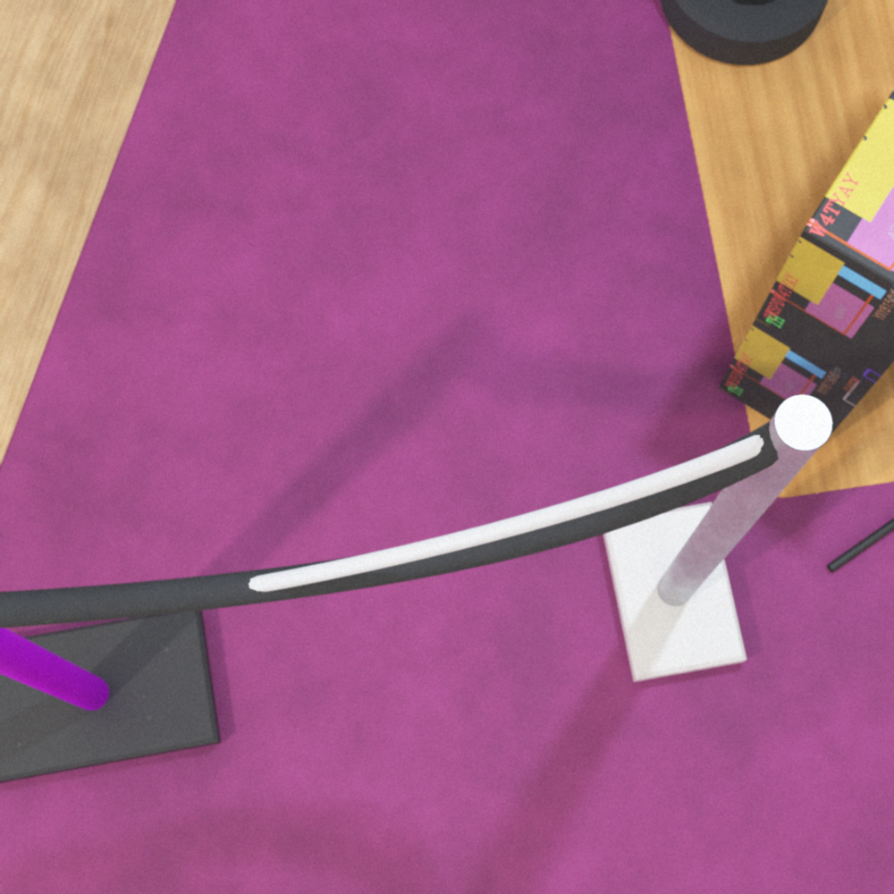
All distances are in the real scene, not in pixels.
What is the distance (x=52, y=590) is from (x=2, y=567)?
0.925 feet

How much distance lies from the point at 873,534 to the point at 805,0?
0.960ft

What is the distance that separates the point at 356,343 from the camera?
2.922 ft

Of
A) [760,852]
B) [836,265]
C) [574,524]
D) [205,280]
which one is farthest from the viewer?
[205,280]

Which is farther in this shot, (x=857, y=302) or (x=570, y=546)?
(x=570, y=546)

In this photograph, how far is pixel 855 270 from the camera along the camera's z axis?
66.7cm

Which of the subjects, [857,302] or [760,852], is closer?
[857,302]

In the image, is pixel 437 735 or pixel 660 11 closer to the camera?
pixel 437 735

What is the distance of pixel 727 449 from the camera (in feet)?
1.814

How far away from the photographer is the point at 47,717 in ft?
2.716

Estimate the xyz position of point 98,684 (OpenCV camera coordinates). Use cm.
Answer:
(-17.0, 11.6, 80.8)

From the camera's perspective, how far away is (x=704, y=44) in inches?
36.00

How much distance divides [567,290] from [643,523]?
0.451ft

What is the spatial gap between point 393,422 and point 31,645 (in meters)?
0.259

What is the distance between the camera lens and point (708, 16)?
0.898 m

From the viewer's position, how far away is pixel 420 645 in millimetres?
850

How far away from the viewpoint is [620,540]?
84.8 centimetres

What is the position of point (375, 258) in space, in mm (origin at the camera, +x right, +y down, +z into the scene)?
(-39, -103, 903)

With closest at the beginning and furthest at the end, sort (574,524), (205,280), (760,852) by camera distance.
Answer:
(574,524) < (760,852) < (205,280)

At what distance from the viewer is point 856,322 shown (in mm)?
709

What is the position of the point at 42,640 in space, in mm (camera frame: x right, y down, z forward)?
(-205, 98, 837)

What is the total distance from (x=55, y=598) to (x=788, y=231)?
483mm

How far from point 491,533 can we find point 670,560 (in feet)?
0.851
